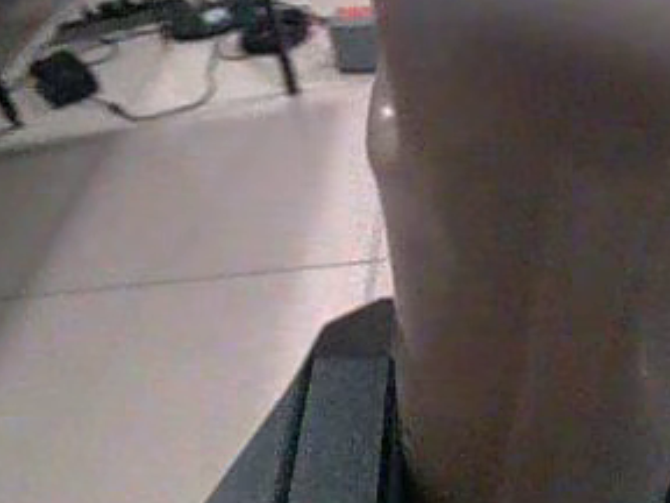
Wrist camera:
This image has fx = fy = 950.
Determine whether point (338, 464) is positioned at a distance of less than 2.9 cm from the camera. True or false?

false

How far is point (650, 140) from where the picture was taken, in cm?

Point (650, 140) has a depth from the camera of 5.6 cm.

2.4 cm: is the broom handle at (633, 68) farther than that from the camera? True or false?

true

